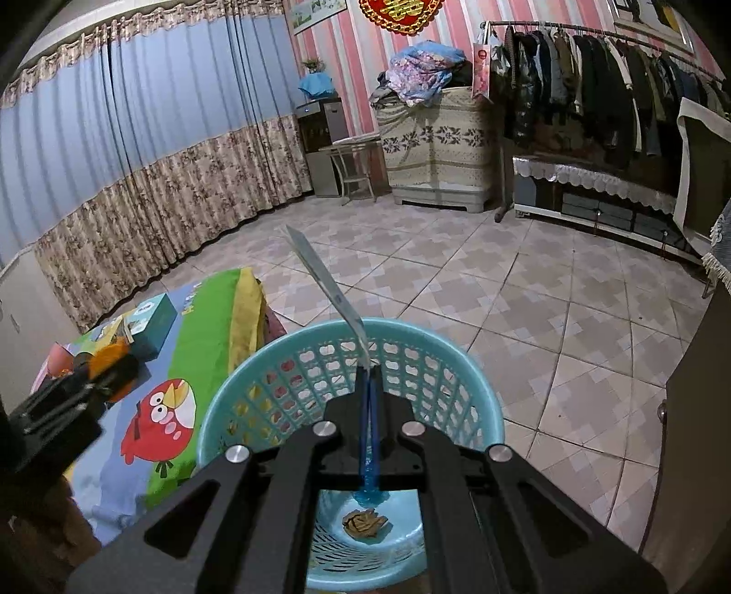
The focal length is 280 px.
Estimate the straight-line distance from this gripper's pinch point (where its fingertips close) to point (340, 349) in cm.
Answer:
17.2

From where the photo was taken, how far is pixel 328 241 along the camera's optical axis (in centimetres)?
177.0

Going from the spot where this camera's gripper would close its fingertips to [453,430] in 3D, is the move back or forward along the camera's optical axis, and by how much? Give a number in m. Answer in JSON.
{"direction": "forward", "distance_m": 0.126}

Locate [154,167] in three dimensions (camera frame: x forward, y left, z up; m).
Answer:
(1.660, 1.778, 1.103)

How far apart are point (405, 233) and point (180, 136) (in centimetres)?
212.1

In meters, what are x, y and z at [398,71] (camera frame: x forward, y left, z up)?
(1.400, -0.210, 1.508)

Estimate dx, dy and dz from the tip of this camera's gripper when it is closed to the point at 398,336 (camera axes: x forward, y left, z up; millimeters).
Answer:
(143, -29, 0)

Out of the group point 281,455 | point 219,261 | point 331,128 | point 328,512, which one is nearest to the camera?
point 281,455

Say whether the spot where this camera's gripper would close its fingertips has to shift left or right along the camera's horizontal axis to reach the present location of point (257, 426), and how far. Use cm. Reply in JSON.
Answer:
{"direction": "left", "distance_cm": 11.7}

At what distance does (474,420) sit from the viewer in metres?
0.206

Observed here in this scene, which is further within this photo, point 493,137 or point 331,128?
point 331,128

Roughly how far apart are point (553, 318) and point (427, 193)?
4.358 feet

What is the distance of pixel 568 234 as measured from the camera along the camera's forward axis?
1.340m

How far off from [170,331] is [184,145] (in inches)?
93.87

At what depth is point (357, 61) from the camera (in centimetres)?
191.1

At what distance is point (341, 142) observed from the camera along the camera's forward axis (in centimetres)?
222.3

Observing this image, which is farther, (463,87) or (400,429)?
(463,87)

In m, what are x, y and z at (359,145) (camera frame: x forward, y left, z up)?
(2.262, 0.064, 1.389)

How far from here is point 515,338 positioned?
85.0 centimetres

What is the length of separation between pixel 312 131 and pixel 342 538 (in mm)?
2969

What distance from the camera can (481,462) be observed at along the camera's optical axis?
67 mm

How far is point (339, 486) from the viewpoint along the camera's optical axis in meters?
0.065

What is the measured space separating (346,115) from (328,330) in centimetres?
281.0

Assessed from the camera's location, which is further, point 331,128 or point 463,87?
point 331,128

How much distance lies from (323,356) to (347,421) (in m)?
0.219

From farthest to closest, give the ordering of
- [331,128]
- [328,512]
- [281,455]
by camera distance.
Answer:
[331,128], [328,512], [281,455]

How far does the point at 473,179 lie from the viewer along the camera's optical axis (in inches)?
63.81
